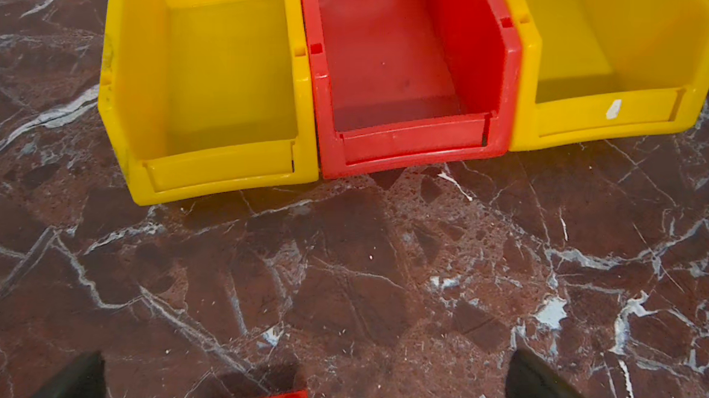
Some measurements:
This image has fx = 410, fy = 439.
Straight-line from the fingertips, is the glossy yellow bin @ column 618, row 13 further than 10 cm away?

yes

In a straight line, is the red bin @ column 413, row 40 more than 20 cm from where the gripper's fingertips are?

yes

